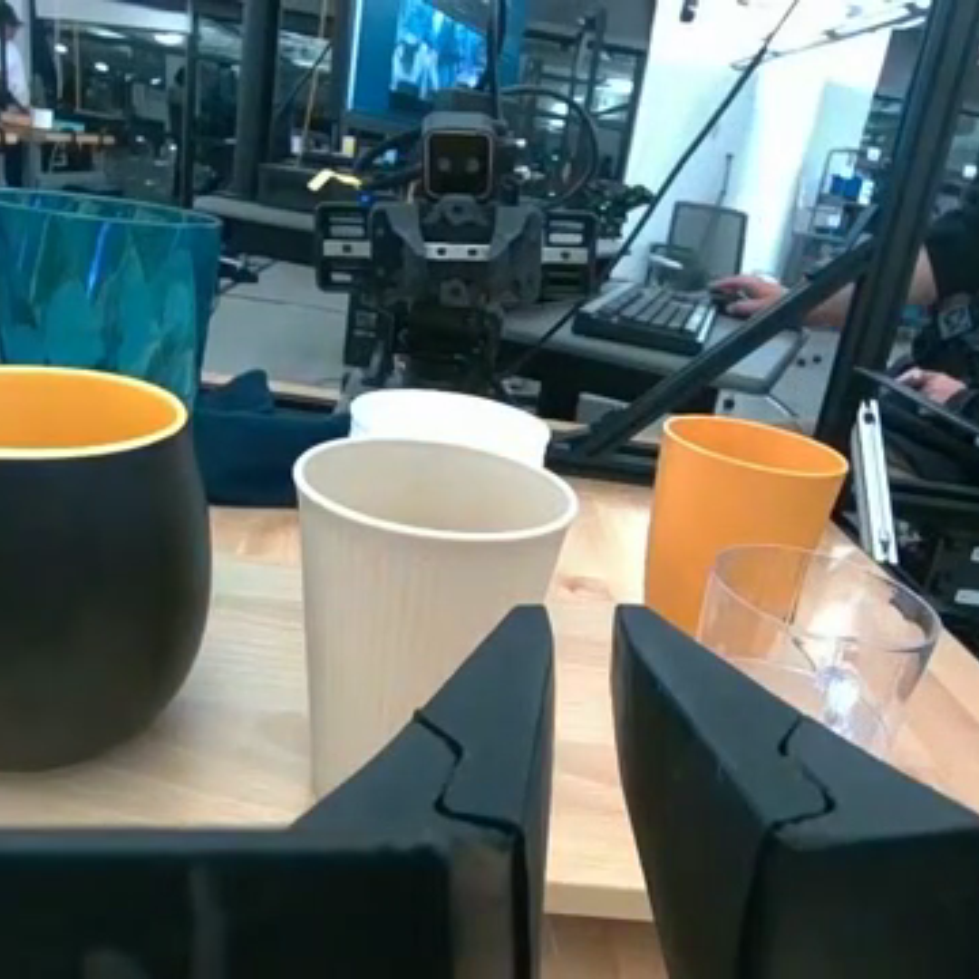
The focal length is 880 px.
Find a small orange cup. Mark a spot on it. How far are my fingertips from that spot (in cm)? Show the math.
Where the fingertips would meet: pixel (586, 652), depth ≈ 11.0 cm
Small orange cup: pixel (749, 479), depth ≈ 34.3 cm
Forward = object depth − fingertip depth = 34.3 − 11.0 = 23.3 cm
Right of the fingertips ≈ 8.5 cm
Down from the fingertips ≈ -2.6 cm
Straight-line distance = √(forward² + right² + down²) = √(23.3² + 8.5² + (-2.6)²) = 24.9 cm
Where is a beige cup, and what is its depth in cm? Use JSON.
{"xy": [447, 586], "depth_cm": 23.1}
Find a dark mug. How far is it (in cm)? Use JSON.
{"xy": [17, 545], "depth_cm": 22.4}
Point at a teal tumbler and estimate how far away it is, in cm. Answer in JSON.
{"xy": [96, 262], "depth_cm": 31.1}
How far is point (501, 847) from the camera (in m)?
0.055
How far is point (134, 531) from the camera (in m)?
0.242
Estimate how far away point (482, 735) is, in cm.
7.1
